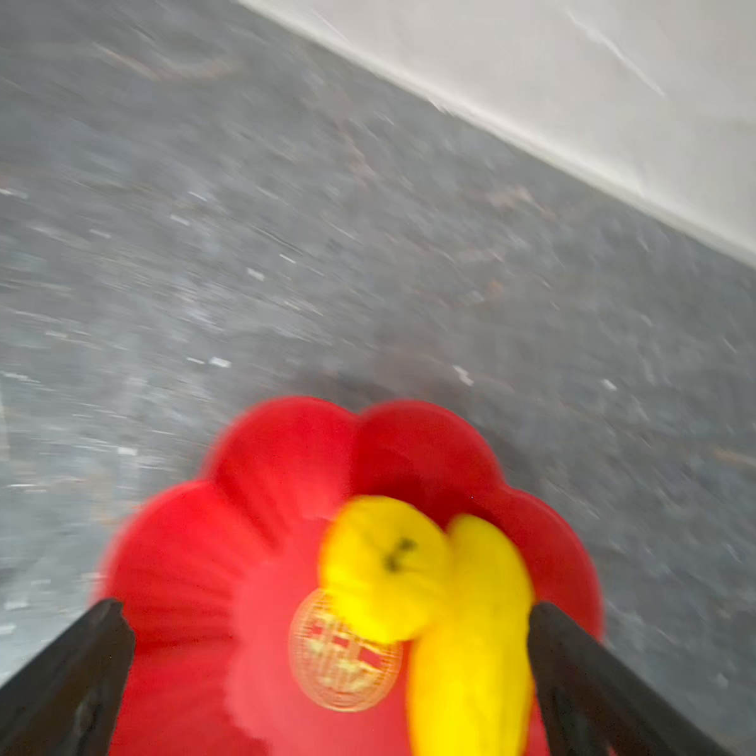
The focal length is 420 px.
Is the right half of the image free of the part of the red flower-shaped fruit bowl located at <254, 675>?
Yes.
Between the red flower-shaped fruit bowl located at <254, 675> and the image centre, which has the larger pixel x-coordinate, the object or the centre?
The centre.
